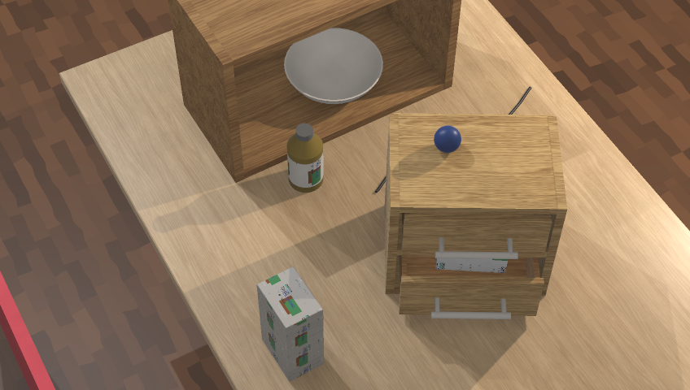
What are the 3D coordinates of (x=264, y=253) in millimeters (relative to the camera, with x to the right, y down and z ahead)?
(-137, 101, 2139)

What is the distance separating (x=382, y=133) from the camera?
2299 mm

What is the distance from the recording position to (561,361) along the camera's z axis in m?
2.018

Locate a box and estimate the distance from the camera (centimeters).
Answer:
(291,323), 186.2 centimeters

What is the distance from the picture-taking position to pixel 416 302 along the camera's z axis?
6.627 feet

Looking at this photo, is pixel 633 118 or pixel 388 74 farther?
pixel 633 118

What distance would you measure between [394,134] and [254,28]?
29.0 centimetres

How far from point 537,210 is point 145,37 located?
174.0 cm

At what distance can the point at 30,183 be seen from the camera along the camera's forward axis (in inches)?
120.68

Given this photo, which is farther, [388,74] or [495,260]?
[388,74]

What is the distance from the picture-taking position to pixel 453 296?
200.5 cm

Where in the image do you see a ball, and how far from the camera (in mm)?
[447, 139], 1924 mm

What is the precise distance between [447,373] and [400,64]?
65.5cm

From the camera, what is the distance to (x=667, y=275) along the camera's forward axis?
2.116 m

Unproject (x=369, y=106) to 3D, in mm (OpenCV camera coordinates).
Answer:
(46, -165, 2315)

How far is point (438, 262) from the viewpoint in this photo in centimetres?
208.5

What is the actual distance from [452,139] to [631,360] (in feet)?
1.547

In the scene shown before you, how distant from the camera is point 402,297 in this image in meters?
2.008

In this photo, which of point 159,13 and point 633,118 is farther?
point 159,13
